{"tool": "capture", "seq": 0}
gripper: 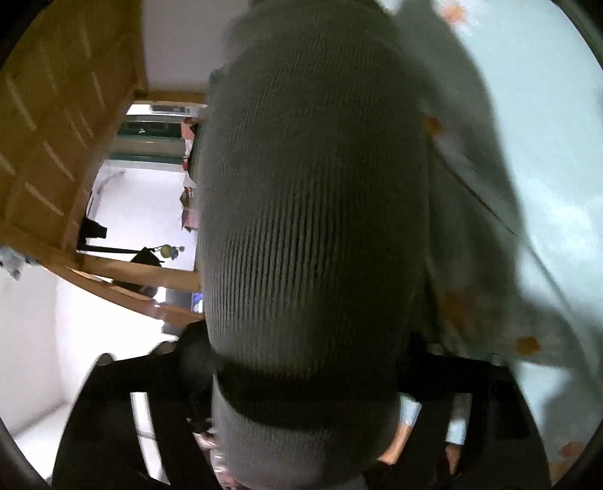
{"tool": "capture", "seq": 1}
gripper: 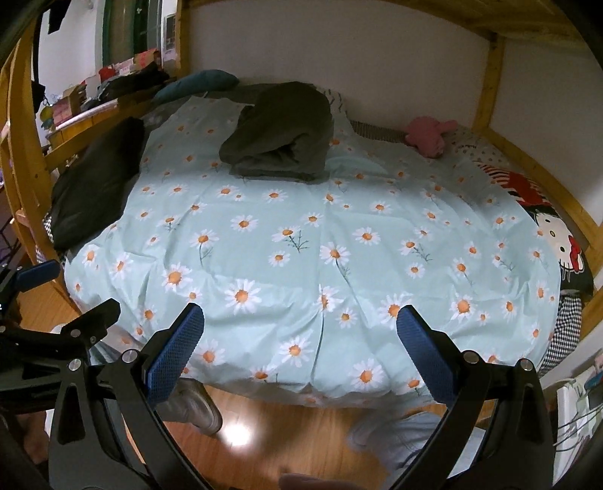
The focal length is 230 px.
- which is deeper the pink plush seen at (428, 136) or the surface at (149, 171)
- the pink plush seen at (428, 136)
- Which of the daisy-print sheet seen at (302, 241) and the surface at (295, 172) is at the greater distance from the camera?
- the surface at (295, 172)
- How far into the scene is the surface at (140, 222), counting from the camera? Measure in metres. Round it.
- 0.49 meters
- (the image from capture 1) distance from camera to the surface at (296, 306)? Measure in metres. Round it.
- 0.38 meters
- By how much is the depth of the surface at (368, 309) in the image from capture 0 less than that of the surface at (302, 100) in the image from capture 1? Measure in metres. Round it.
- 0.52 meters
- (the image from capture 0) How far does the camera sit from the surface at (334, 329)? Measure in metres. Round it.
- 0.07 meters
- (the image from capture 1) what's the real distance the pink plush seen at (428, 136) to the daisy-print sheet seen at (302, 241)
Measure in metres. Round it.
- 0.87 meters
